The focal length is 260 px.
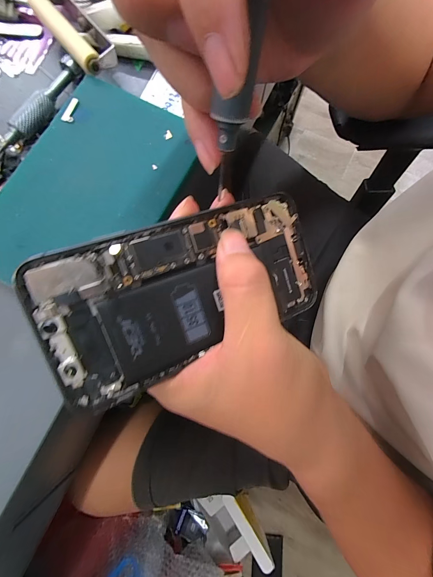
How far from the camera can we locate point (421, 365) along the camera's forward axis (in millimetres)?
191

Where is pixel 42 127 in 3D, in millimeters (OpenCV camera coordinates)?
(-141, -130, 208)

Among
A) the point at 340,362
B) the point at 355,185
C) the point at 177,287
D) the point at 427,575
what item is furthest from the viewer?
the point at 355,185

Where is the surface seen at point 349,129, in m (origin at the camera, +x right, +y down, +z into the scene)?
(0.177, -0.213, 0.345)

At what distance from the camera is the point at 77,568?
48.7cm

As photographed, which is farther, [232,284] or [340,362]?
[340,362]

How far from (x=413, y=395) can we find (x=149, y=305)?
212 mm

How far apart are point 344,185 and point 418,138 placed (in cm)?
73.5

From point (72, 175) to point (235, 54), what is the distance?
0.506ft

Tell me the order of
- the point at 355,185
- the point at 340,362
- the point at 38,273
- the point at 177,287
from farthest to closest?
the point at 355,185, the point at 340,362, the point at 177,287, the point at 38,273

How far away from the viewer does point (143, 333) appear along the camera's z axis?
0.413 feet

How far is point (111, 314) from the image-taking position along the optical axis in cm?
12.1

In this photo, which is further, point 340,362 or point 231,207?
point 340,362

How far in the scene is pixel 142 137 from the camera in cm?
19.0

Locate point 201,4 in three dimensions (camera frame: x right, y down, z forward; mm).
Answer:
(-4, -79, 72)

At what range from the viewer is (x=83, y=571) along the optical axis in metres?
0.485

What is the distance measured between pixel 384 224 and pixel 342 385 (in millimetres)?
179

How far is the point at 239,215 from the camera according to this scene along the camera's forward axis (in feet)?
0.480

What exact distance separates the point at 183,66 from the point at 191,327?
111 mm

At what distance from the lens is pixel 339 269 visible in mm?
310

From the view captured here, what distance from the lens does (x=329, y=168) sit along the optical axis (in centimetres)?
100.9

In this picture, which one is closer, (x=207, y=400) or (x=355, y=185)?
(x=207, y=400)

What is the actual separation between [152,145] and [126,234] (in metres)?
0.105
